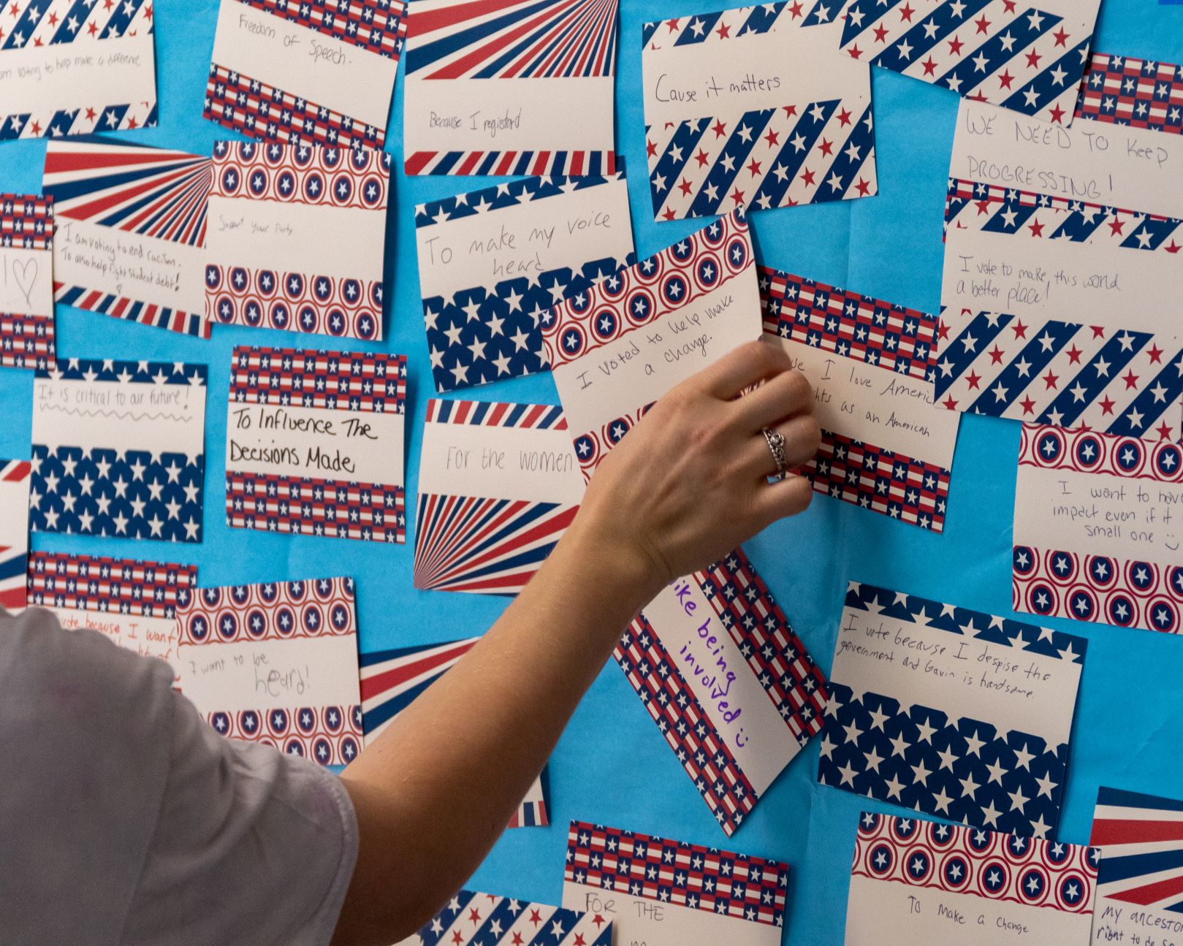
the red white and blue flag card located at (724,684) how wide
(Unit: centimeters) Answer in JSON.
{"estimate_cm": 9}
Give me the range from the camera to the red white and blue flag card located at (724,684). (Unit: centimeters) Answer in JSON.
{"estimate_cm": 82}
